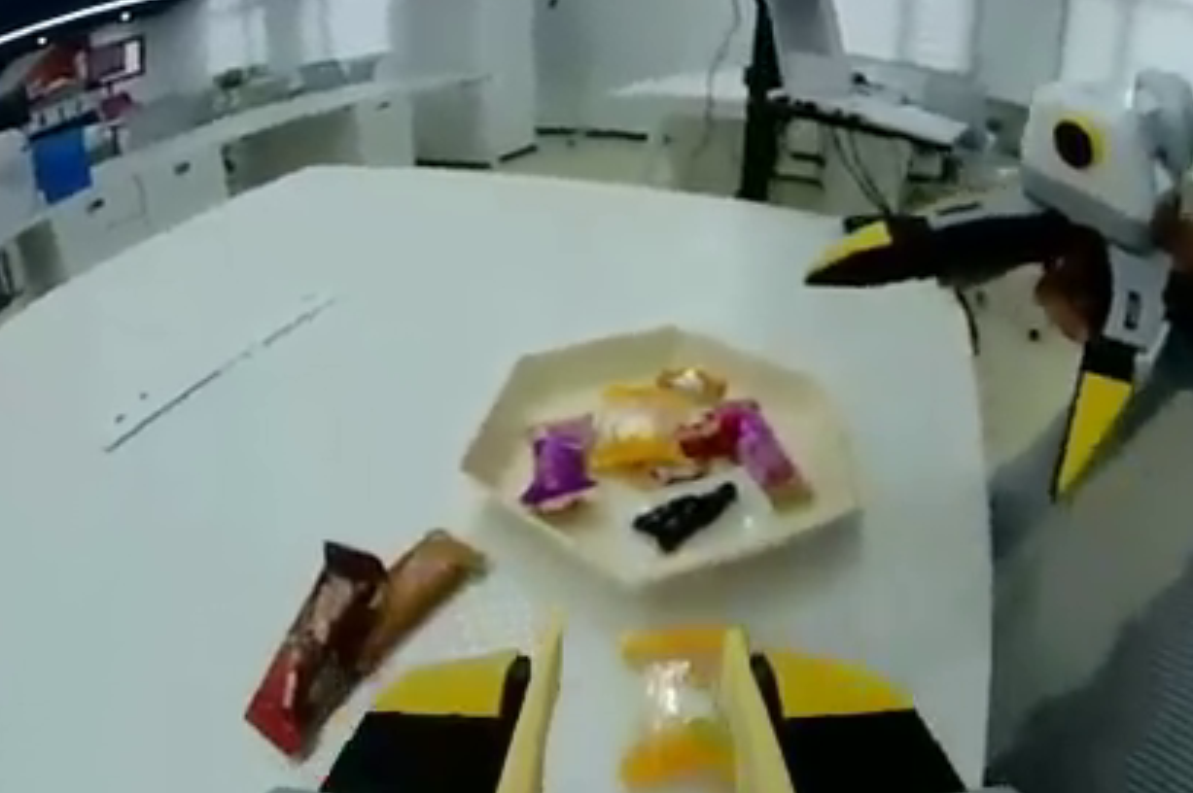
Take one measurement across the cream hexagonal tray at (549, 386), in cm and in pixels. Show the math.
True size ≈ 20.6 cm
Edges: (493, 495), (832, 405)
Size in pixels = √((832 - 493)² + (495 - 405)²) = 351 px
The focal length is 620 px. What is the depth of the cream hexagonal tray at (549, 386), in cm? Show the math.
Depth = focal length × true size / size in pixels = 620 × 20.6 / 351 = 36.4 cm
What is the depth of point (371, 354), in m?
0.47
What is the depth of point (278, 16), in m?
4.39
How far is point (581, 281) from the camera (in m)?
0.58
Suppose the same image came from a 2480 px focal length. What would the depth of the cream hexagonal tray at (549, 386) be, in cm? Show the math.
Depth = focal length × true size / size in pixels = 2480 × 20.6 / 351 = 145.5 cm
